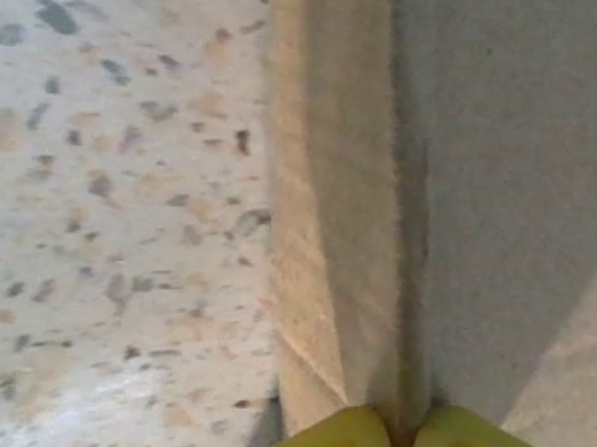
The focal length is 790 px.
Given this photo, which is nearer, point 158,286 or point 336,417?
point 336,417

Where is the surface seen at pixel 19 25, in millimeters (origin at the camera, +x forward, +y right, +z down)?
(95, -33, -23)

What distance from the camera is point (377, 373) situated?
102 mm

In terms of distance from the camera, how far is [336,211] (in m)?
0.106

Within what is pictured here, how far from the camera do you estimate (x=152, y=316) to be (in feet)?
0.371

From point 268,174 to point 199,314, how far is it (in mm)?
22

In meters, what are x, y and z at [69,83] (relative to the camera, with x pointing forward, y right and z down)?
(0.099, -0.028, -0.017)

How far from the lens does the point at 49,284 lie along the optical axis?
4.13 inches

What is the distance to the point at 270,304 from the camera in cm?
12.1

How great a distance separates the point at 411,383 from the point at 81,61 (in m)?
0.057

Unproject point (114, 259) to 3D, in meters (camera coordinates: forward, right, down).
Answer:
(0.108, -0.024, 0.005)

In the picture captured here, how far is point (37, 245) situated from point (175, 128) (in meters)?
0.023

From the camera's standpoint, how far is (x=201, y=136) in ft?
0.358

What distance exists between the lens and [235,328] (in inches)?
4.71

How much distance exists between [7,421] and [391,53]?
0.068 m

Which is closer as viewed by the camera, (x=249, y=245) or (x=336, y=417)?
(x=336, y=417)

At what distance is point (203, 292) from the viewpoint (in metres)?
0.115

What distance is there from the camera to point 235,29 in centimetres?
10.7

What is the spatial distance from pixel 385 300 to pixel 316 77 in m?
0.031

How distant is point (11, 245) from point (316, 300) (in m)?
0.040
